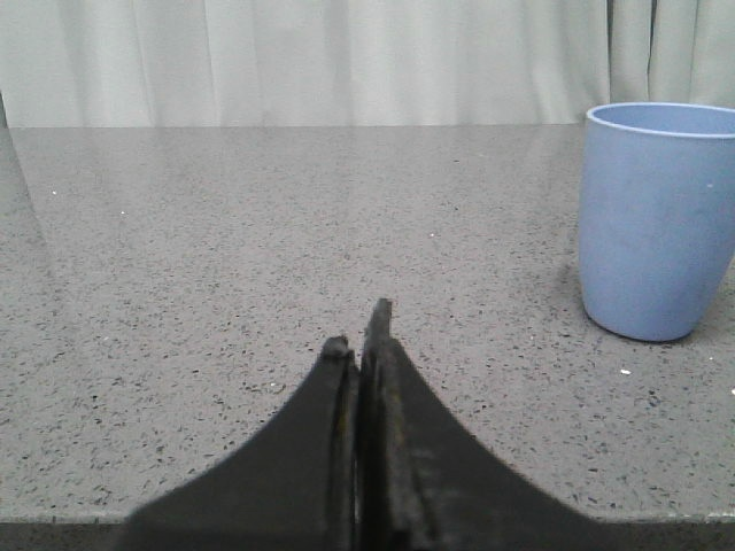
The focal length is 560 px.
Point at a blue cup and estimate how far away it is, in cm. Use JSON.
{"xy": [656, 218], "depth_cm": 24.6}
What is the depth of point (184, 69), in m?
0.74
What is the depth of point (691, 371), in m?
0.26
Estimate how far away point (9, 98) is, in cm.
76.0
